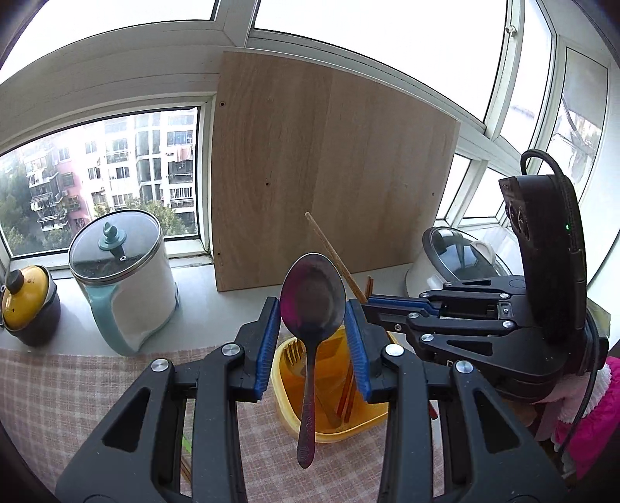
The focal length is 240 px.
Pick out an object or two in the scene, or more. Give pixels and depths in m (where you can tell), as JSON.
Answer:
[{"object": "yellow container", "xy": [294, 402]}, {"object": "checked cloth", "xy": [58, 391]}, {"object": "white pot", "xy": [124, 271], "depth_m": 0.226}]

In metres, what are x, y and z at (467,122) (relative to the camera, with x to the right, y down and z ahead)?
(0.509, -0.397, 0.580)

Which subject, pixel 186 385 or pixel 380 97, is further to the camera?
pixel 380 97

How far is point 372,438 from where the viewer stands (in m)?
0.253

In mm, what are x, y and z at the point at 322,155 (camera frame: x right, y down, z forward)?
(19, -146, 375)

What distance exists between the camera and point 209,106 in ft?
1.015

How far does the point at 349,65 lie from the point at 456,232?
0.444 meters

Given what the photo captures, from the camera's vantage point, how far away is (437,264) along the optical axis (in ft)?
1.275

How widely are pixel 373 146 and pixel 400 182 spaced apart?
11.3 cm

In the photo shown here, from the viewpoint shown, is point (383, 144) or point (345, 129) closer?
point (345, 129)

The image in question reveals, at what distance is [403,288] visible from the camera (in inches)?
21.23

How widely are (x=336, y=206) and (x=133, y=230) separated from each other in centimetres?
35.0

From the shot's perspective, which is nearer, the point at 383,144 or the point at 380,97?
the point at 380,97

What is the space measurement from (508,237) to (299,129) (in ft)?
4.657

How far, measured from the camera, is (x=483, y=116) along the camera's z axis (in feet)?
2.047

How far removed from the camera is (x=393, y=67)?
0.416m

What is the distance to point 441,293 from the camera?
15.5 cm

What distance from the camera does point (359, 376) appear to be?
7.6cm
